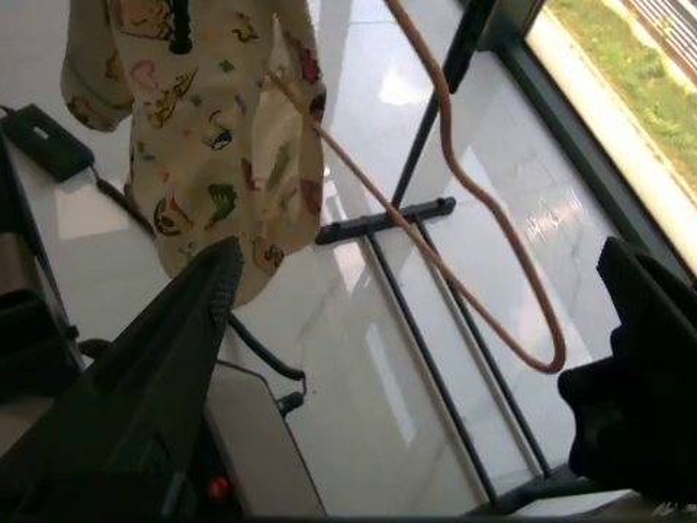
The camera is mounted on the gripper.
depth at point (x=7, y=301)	0.31 m
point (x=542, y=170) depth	1.16 m
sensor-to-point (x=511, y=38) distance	1.28 m
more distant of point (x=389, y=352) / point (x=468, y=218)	Point (x=468, y=218)
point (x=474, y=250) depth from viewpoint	1.04 m
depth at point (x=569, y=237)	1.07 m
